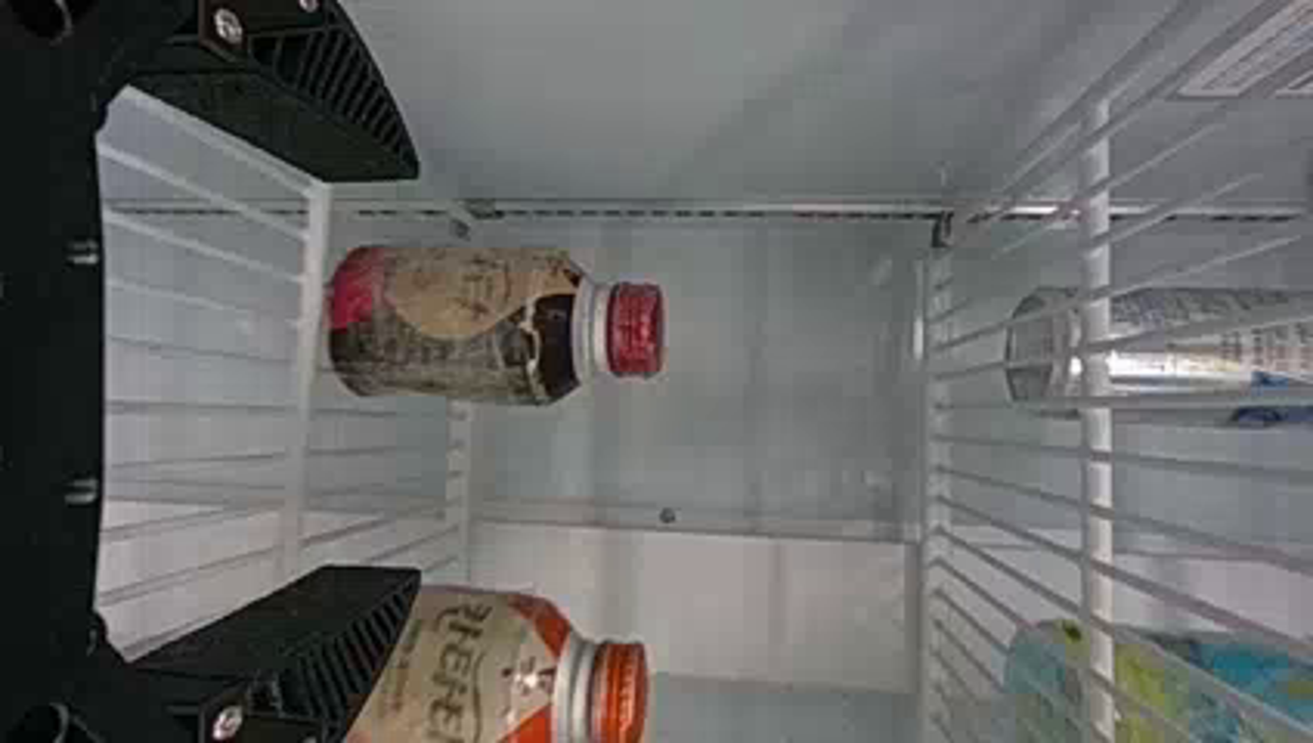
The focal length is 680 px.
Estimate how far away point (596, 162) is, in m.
0.329
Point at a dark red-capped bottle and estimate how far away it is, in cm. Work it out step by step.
Location: (456, 323)
Endpoints: (325, 319), (663, 331)
Apparent span = sqrt((663 - 325)^2 + (331 - 319)^2) = 338 px
Actual span ≈ 12.9 cm
Distance = focal length * actual span / apparent span = 680 * 12.9 / 338 = 26.0 cm
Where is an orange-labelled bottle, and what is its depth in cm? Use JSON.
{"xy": [472, 670], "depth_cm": 24.1}
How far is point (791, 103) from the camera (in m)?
0.260
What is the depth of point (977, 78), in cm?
23.5
